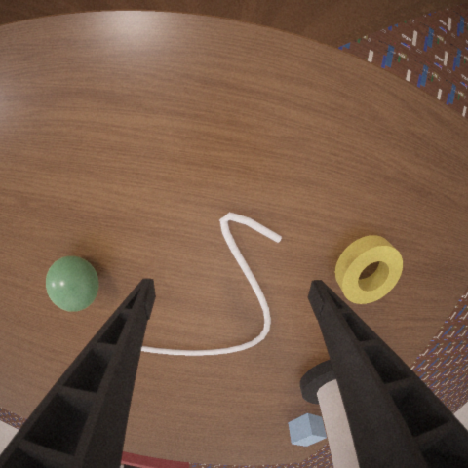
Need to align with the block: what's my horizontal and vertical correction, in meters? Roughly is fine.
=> right: 0.13 / down: 0.34
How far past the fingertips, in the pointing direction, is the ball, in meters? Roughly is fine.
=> 0.05
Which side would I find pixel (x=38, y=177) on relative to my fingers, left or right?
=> left
